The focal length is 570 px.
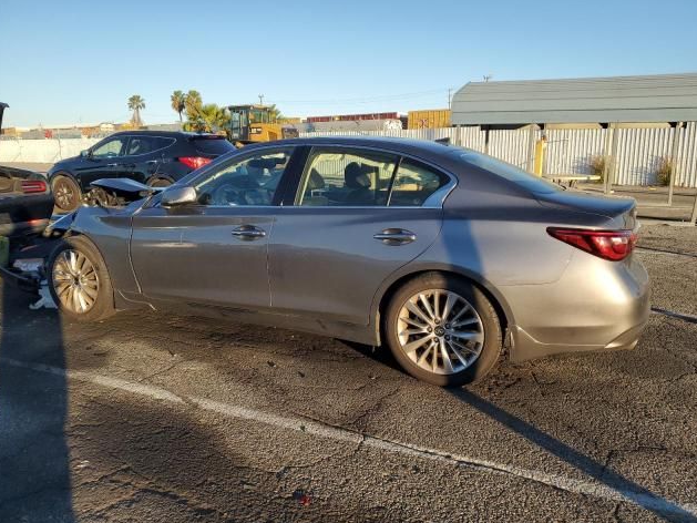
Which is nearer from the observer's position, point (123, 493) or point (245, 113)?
point (123, 493)

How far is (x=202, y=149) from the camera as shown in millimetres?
11241

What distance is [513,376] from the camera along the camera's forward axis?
3937mm

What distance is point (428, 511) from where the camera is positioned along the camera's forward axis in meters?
2.53

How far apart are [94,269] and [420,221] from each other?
9.73 ft

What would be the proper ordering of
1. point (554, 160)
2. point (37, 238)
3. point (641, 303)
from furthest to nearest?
1. point (554, 160)
2. point (37, 238)
3. point (641, 303)

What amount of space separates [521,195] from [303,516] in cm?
230

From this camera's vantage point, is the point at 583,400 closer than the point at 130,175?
Yes

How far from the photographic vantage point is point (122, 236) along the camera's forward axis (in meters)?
4.72

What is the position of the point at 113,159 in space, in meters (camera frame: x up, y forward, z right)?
(2.10, 11.62, -4.82)

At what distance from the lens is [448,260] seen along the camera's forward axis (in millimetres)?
3549

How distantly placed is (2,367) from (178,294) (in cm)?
133

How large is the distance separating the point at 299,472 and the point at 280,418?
1.87 ft

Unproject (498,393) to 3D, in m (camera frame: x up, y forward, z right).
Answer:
(-0.85, 3.67, 0.96)

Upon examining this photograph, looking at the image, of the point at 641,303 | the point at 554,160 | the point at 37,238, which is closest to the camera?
the point at 641,303

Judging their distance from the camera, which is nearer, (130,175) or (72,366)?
(72,366)

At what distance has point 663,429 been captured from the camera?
319 cm

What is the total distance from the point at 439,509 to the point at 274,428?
43.6 inches

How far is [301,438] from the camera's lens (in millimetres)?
3150

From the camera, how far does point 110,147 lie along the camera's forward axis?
1197 cm

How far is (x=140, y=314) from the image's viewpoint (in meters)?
5.39

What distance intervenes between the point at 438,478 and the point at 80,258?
3.72m

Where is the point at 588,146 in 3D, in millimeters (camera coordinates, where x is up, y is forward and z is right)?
(4692, 23248, 9835)
